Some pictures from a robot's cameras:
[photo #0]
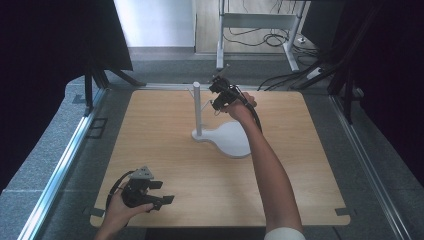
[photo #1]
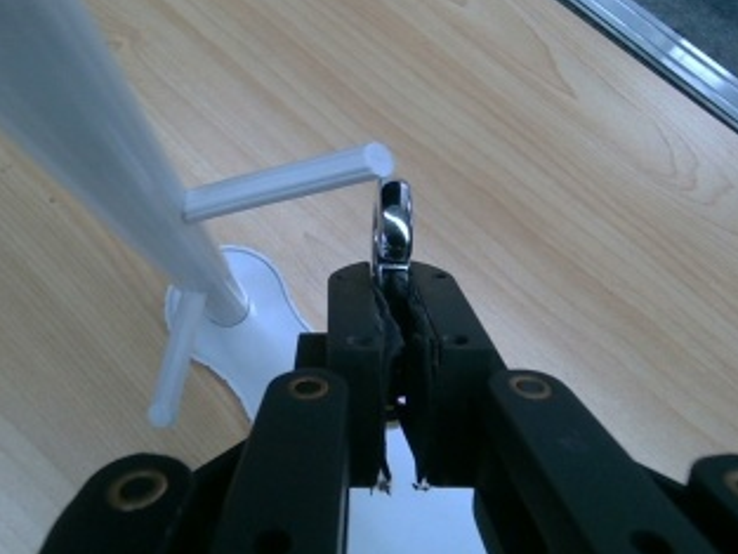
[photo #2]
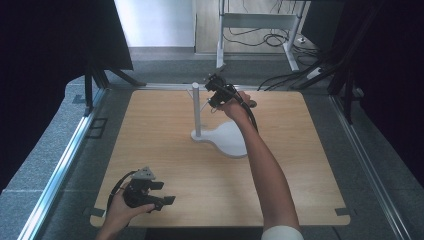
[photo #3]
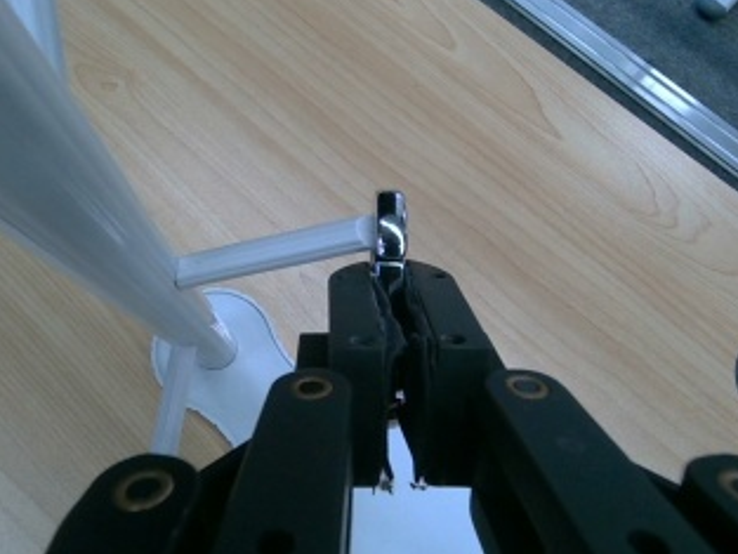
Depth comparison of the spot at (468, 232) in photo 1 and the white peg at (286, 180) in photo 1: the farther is the spot at (468, 232) in photo 1.
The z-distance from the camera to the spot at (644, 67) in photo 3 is 1062 millimetres.
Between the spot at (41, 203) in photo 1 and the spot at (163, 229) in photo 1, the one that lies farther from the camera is the spot at (41, 203) in photo 1.
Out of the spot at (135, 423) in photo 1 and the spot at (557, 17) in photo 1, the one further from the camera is the spot at (557, 17) in photo 1.
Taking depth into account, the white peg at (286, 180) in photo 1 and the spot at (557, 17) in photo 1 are 272 millimetres apart.
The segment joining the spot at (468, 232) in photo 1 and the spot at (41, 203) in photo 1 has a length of 223 millimetres.
